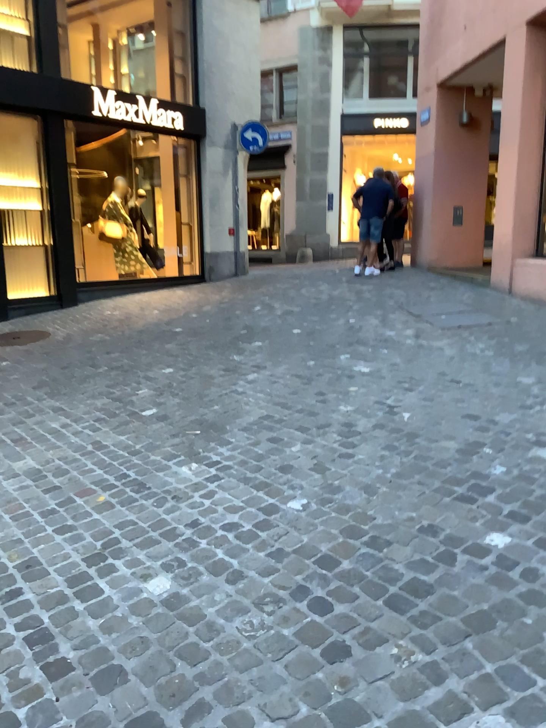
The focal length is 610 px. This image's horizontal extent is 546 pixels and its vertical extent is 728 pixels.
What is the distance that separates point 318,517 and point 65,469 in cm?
152

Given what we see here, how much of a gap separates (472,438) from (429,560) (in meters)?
1.19

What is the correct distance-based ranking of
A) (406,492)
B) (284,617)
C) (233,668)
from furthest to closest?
(406,492)
(284,617)
(233,668)

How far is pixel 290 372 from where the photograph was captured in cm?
481

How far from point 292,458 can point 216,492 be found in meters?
0.50

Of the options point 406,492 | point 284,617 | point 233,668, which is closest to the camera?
point 233,668

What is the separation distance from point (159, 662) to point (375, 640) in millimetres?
639

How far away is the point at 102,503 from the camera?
2834mm

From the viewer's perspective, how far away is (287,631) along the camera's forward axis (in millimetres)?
1856

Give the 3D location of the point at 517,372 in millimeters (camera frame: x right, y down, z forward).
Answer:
(1718, 116, 4234)

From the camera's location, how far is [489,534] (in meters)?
2.29

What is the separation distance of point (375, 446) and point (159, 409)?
1.65m

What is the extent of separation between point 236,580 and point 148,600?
309 mm

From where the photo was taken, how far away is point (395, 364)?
4750 millimetres

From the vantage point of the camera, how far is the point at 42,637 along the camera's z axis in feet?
6.30

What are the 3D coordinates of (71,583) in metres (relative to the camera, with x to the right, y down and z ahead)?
(-0.73, 0.83, 2.20)

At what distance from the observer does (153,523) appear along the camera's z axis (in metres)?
2.60

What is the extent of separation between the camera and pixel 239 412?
3975mm

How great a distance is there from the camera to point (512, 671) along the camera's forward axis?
163cm

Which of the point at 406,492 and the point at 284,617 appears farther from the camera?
the point at 406,492

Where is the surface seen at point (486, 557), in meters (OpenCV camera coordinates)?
(0.76, 0.71, 2.15)

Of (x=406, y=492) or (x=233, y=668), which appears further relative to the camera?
(x=406, y=492)
